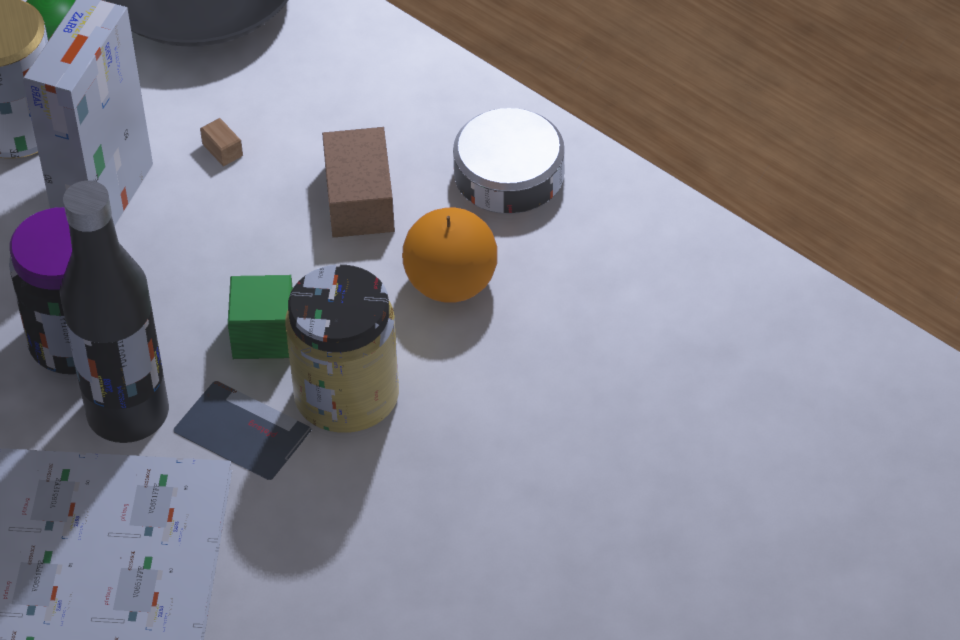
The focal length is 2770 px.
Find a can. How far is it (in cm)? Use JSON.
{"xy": [509, 160], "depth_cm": 209.6}
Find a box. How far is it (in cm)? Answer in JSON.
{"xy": [358, 182], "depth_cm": 207.9}
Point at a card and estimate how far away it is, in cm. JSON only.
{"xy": [242, 430], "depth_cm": 198.4}
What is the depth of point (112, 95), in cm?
203.4
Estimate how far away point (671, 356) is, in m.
2.020
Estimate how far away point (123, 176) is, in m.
2.097
